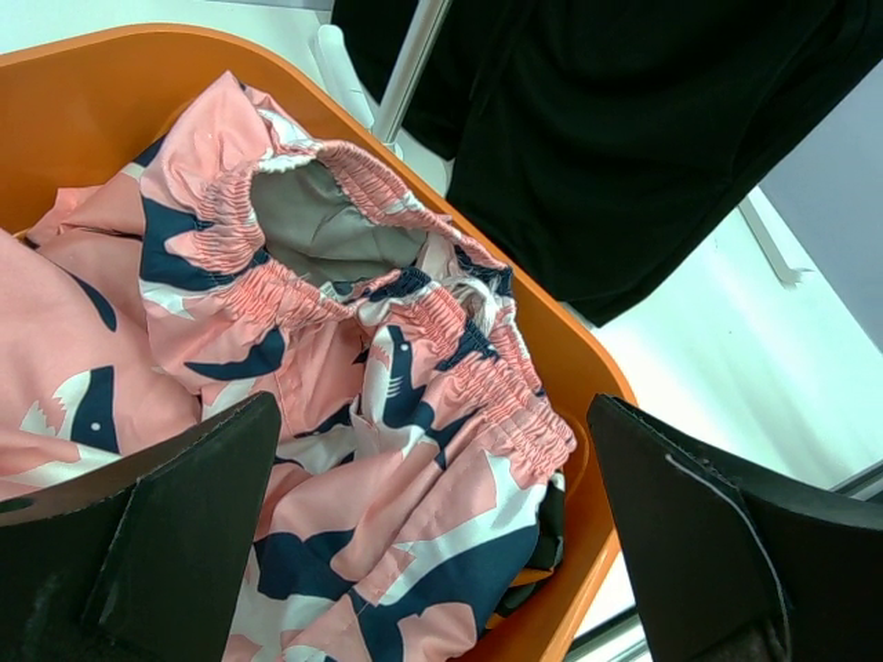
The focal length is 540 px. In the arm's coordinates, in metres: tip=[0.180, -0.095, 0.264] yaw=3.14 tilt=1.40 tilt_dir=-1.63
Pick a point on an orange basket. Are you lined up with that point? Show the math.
Orange basket: at (90, 99)
Spot straight below the gripper: (352, 502)
Gap right in the picture: about -0.172 m
Gap up in the picture: about 0.212 m
Picture right, in the arm's axes = (cos(yaw), sin(yaw)) = (cos(3.14), sin(3.14)) = (-1.000, 0.002)
Picture up, in the arm's axes = (-sin(yaw), cos(yaw)) = (-0.002, -1.000)
Move = gap right * picture right + gap up * picture up = -0.172 * (-1.000, 0.002) + 0.212 * (-0.002, -1.000) = (0.172, -0.212) m
Goal = tip + move = (0.180, -0.095) + (0.172, -0.212) = (0.352, -0.307) m
Length of the move = sqrt(0.172^2 + (-0.212)^2) = 0.273 m
Lined up (within 0.02 m)? 0.273 >= 0.02, so no
